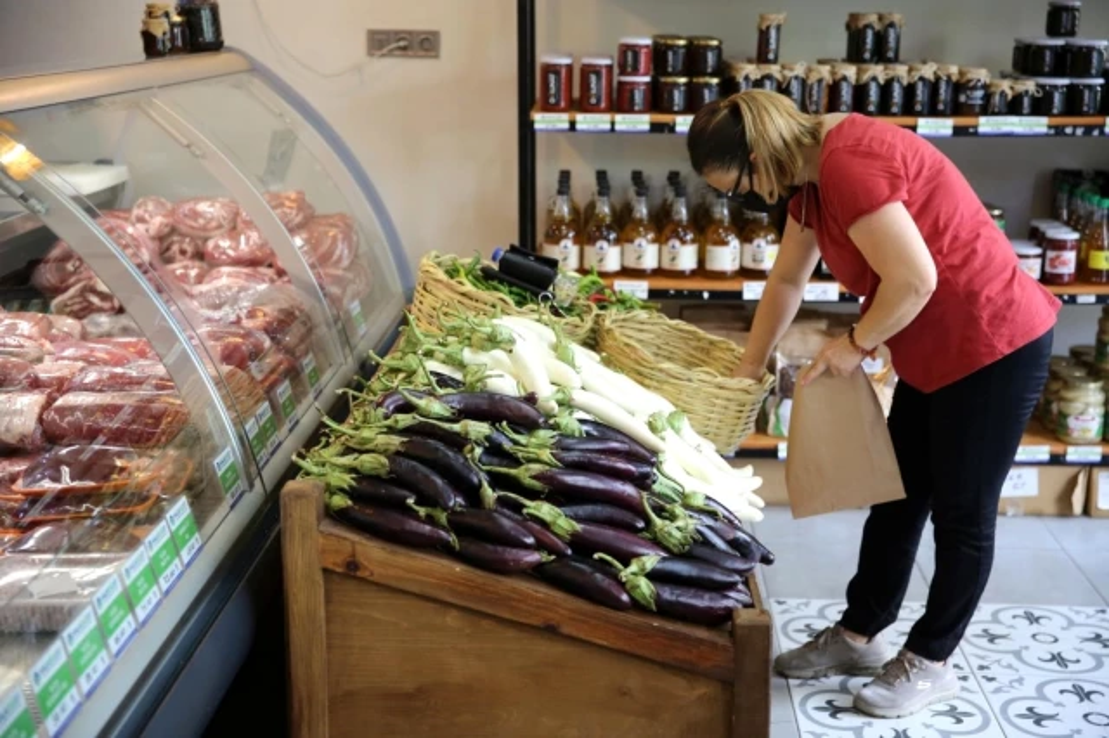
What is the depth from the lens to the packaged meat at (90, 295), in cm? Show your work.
Edges: (50, 310), (118, 300)
Physical size parallel to the image plane ~ 14.7 cm
Size in pixels = sqrt((118 - 50)**2 + (310 - 300)**2) = 69 px
Focal length ~ 1200 px
Depth = focal length * physical size / size in pixels = 1200 * 14.7 / 69 = 255.7 cm
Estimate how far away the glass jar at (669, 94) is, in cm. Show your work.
Edges: (671, 76), (671, 113)
Physical size parallel to the image plane ~ 12.7 cm
Size in pixels = 113 - 76 = 37 px
Depth = focal length * physical size / size in pixels = 1200 * 12.7 / 37 = 411.9 cm
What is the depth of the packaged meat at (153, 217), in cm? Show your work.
Edges: (154, 195), (154, 239)
Physical size parallel to the image plane ~ 10.6 cm
Size in pixels = 239 - 195 = 44 px
Depth = focal length * physical size / size in pixels = 1200 * 10.6 / 44 = 289.1 cm
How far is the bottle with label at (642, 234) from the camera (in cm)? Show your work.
Edges: (637, 185), (641, 273)
Physical size parallel to the image plane ~ 31.6 cm
Size in pixels = sqrt((641 - 637)**2 + (273 - 185)**2) = 88 px
Depth = focal length * physical size / size in pixels = 1200 * 31.6 / 88 = 430.9 cm
